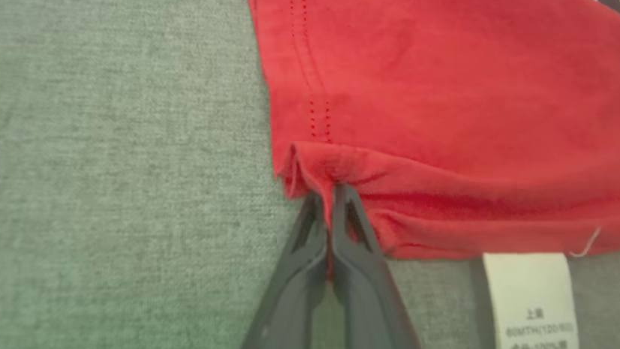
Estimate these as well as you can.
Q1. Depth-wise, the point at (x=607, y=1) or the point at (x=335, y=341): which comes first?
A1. point at (x=335, y=341)

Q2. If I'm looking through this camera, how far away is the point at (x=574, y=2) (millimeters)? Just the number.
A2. 152

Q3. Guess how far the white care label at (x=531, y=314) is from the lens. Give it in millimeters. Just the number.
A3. 95

